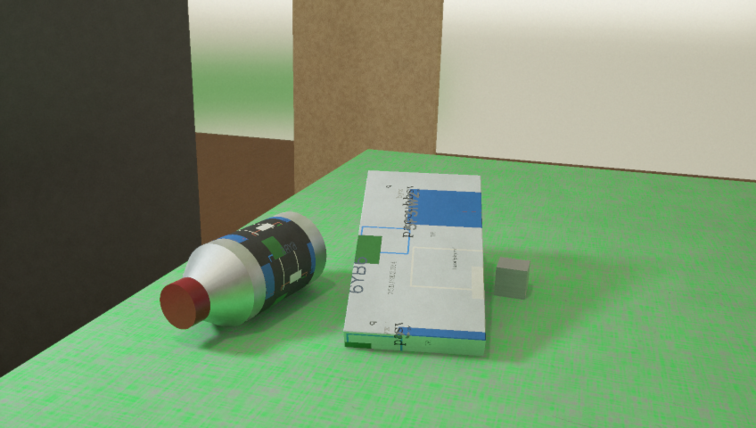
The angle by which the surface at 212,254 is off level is 34 deg.
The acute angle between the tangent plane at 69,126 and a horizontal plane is 90 deg.
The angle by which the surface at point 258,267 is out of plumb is 32 deg.
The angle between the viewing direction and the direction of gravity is 73 deg.
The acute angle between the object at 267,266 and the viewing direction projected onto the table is 28 deg.
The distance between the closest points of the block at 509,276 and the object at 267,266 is 5 in.
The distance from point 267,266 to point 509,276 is 7 in.
